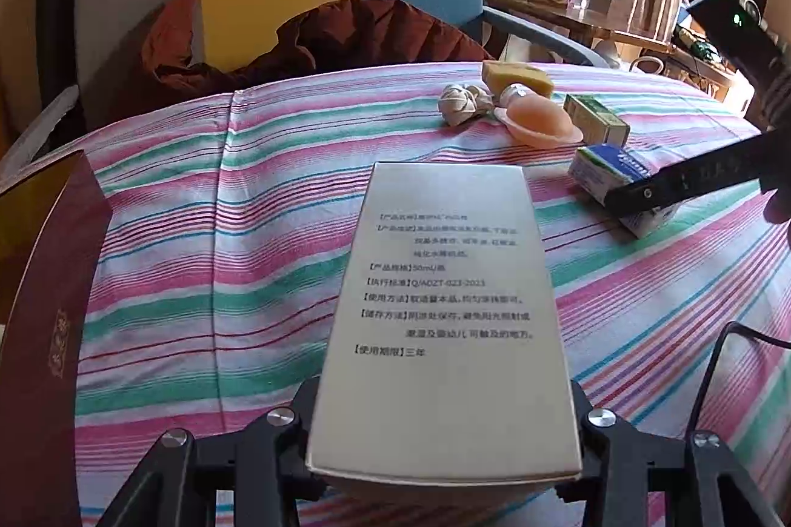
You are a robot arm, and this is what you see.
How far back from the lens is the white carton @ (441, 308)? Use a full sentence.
The z-distance from the camera to the white carton @ (441, 308) is 0.086 meters.
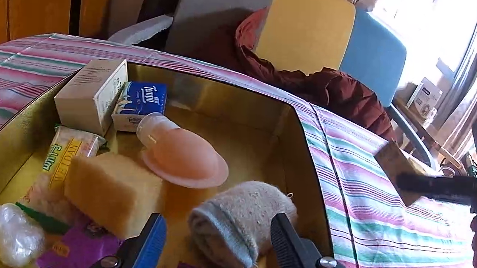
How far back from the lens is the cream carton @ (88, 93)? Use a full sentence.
The z-distance from the camera to the cream carton @ (88, 93) is 0.186 meters.
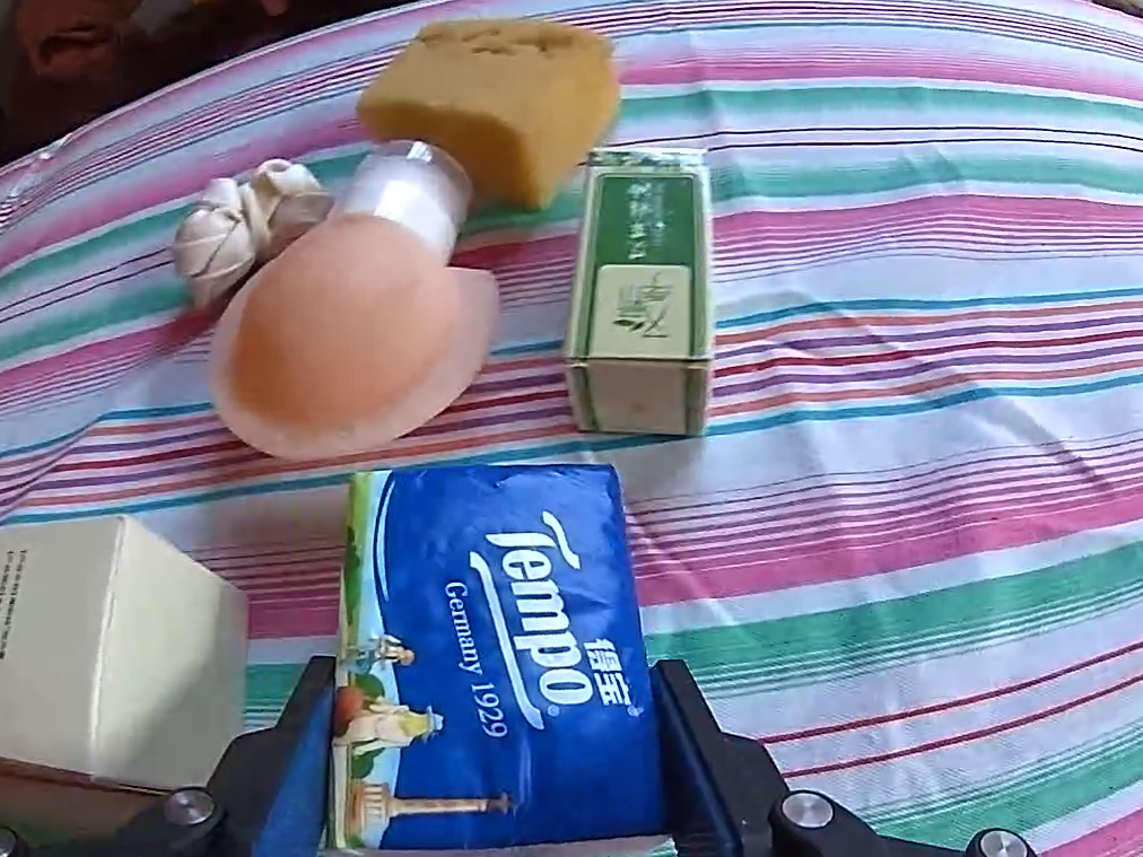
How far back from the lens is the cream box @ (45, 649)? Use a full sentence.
The z-distance from the camera to the cream box @ (45, 649) is 0.107 meters.
